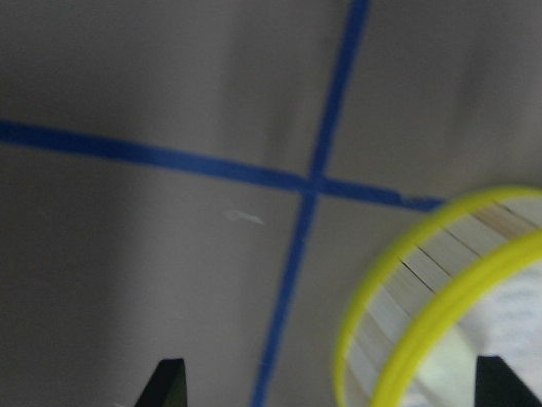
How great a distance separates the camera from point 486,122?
0.267 m

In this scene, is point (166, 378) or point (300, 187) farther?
point (300, 187)

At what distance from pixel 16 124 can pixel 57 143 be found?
1.8cm

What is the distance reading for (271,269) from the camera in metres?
0.268

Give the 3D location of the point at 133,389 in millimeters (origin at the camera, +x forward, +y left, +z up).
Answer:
(276, 79, -107)

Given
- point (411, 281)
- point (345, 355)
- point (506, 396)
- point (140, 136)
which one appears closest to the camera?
point (506, 396)

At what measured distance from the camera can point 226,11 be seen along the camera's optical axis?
0.216m

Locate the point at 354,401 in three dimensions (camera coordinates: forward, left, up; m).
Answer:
(0.264, -0.047, -0.111)

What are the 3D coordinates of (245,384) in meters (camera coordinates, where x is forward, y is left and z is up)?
(0.292, 0.016, -0.111)

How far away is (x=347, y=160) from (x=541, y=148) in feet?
0.418

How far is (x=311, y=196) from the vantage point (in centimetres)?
25.8

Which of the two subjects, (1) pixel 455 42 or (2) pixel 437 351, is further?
(2) pixel 437 351

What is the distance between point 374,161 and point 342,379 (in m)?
0.131

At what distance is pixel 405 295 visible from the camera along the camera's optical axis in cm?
24.7

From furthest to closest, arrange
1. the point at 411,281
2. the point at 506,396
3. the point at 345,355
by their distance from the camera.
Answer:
the point at 345,355, the point at 411,281, the point at 506,396

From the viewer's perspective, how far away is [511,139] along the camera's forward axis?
27.5cm

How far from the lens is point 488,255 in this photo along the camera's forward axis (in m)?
0.228

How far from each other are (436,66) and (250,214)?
0.127 m

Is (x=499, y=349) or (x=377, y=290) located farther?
(x=499, y=349)

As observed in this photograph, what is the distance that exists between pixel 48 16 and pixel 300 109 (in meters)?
0.119

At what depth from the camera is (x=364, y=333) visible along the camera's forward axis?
0.262 meters

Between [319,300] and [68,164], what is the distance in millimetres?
156

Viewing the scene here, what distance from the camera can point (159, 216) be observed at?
243 mm
